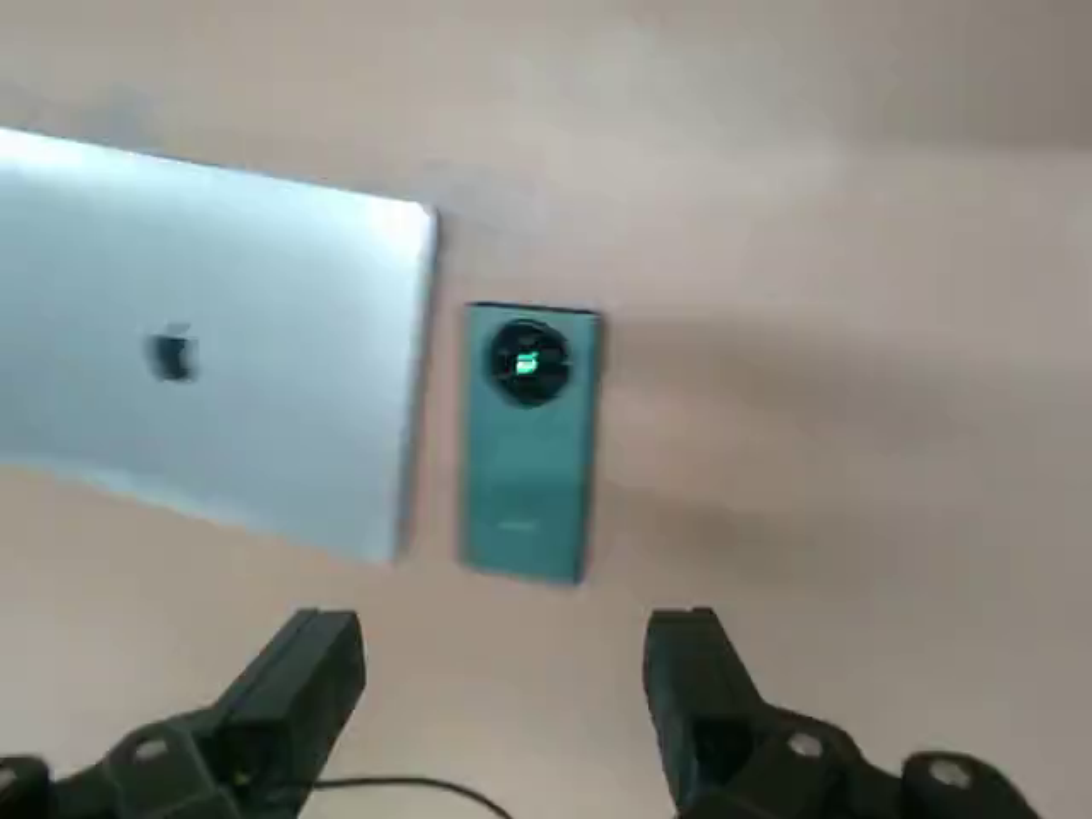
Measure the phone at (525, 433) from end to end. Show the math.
Actual size: about 15.3 cm
Endpoints: (517, 576), (534, 305)
Apparent size = sqrt((534 - 517)^2 + (576 - 305)^2) = 272 px
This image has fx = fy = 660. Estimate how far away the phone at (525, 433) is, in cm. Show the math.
Distance from the camera = focal length * actual size / apparent size = 660 * 15.3 / 272 = 37.1 cm
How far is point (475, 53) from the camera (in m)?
0.32
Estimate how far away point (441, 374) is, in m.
0.37
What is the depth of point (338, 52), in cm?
33.6
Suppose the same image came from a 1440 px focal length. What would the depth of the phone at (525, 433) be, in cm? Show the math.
Distance from the camera = focal length * actual size / apparent size = 1440 * 15.3 / 272 = 81.0 cm
